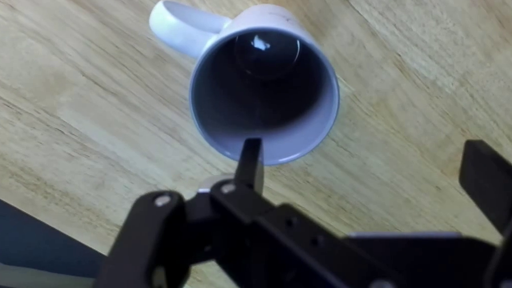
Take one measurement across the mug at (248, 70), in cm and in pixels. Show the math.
True size ~ 7.4 cm
Endpoints: (189, 98), (314, 40)
Size in the image = sqrt((314 - 189)**2 + (98 - 40)**2) = 138 px
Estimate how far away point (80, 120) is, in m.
0.346
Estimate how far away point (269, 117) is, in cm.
27.5
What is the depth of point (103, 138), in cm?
35.5
